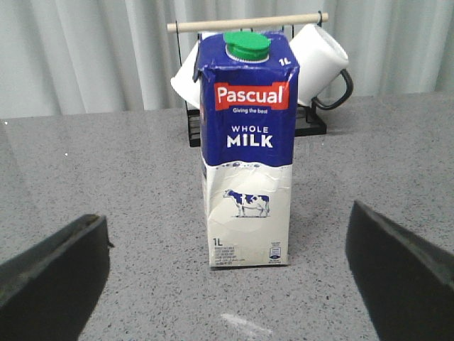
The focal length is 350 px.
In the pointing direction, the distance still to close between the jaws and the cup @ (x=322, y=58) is 400 mm.
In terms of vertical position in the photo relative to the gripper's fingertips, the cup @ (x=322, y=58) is further up.
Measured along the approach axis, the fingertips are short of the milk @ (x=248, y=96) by 155 mm.
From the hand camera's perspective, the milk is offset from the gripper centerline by 24 mm up.
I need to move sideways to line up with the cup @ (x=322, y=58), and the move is 137 mm to the right.
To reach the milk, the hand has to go right.
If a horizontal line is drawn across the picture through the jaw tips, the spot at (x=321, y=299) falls below it.
